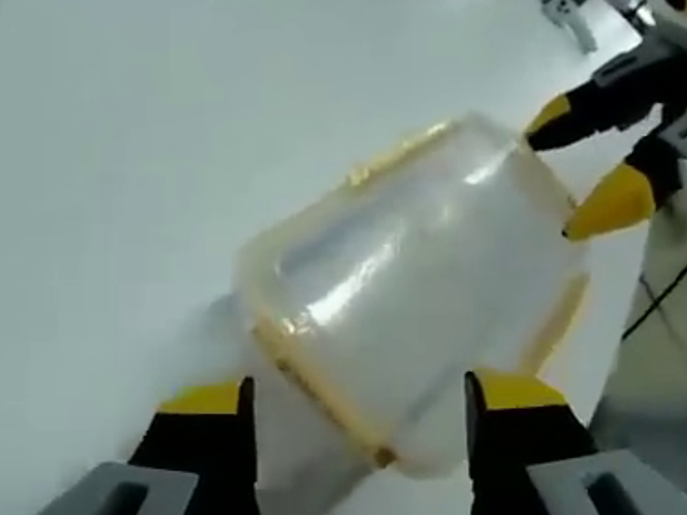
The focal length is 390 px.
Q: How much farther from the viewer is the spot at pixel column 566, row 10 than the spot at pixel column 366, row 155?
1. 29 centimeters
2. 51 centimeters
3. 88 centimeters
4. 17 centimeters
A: 1
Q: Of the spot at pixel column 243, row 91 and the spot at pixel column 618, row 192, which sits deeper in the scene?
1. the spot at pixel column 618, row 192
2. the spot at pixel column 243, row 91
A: 2
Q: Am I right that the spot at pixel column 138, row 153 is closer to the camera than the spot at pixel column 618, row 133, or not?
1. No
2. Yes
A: 2
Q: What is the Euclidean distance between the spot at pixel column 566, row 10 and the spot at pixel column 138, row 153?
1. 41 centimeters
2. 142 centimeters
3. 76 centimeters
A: 3
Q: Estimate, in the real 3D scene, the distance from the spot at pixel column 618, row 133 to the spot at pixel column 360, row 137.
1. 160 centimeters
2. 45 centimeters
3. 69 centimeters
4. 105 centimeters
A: 2
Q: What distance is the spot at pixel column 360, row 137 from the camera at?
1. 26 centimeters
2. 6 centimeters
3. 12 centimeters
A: 1
